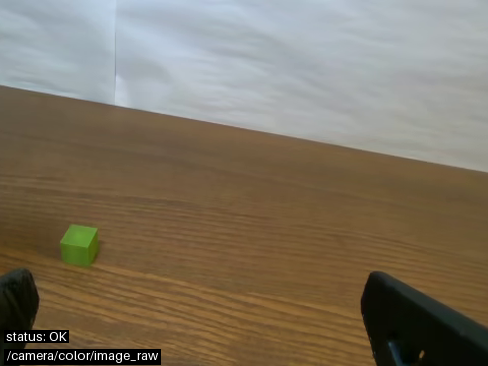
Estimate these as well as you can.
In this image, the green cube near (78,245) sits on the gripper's left.
